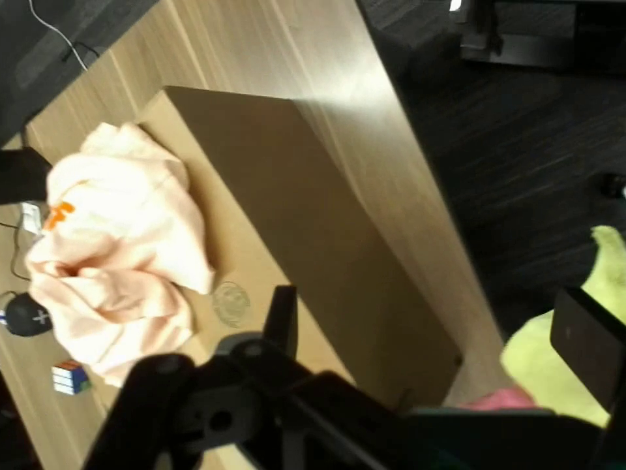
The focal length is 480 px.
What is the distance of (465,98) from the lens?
4.486ft

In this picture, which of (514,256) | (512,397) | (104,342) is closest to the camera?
(512,397)

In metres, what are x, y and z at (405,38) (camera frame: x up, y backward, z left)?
(0.584, -1.417, -0.275)

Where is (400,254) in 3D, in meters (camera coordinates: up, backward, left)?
(-0.029, -0.693, -0.127)

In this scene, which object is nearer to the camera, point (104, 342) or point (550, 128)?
point (104, 342)

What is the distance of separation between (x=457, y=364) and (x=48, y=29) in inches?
86.30

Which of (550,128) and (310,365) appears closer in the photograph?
(310,365)

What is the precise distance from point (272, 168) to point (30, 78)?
209.4 centimetres

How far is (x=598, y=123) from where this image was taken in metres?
1.230

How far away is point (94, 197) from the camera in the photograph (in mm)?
506

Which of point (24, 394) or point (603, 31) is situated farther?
point (24, 394)

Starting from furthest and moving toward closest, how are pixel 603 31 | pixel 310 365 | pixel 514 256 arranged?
1. pixel 514 256
2. pixel 603 31
3. pixel 310 365

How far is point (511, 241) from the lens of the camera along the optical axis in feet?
4.509

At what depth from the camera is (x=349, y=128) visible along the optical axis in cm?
69.7

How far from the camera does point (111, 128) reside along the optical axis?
533mm

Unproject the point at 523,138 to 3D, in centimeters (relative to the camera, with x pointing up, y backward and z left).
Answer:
(27.1, -131.4, -59.0)

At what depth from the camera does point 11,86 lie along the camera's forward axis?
2.253 m

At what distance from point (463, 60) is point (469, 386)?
996 mm

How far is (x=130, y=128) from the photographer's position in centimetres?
51.3

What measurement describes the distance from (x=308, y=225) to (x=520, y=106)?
100.5 centimetres

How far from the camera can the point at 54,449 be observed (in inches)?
49.07

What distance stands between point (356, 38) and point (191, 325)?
0.441 metres

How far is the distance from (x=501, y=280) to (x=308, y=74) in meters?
0.976
